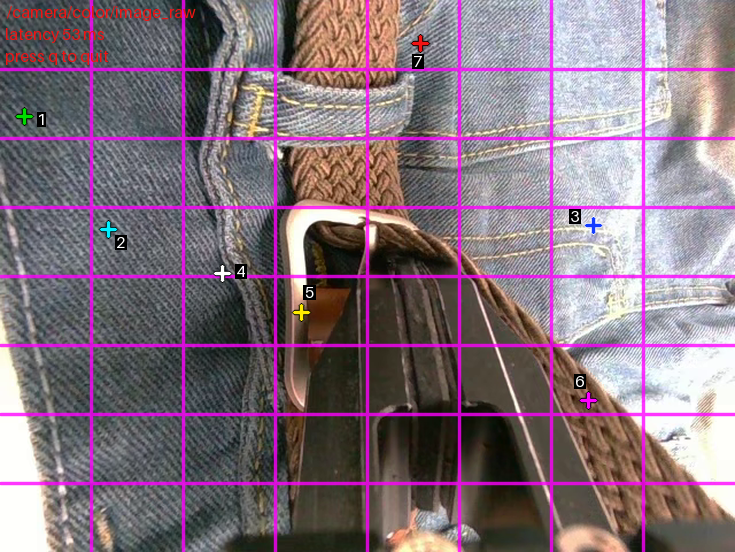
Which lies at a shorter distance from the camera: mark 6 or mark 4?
Mark 6.
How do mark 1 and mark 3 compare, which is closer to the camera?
Mark 1.
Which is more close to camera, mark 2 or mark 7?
Mark 2.
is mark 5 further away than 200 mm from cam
Nope.
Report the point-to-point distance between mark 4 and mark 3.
About 148 mm.
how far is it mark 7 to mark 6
About 104 mm.
